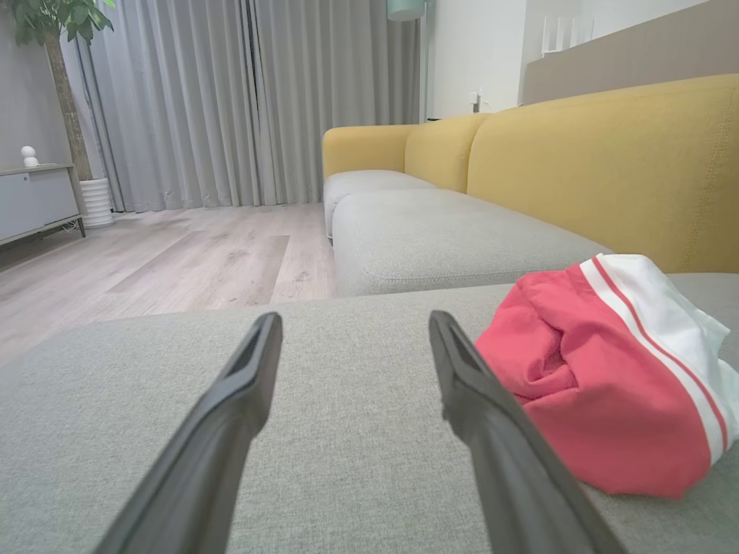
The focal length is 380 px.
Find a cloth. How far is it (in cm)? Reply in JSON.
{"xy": [597, 345], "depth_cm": 21.9}
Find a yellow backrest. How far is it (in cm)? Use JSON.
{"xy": [680, 170], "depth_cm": 65.8}
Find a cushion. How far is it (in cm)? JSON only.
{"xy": [419, 239], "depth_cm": 79.0}
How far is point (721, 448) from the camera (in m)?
0.18
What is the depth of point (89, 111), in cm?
320.9
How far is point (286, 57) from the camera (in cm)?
321.0
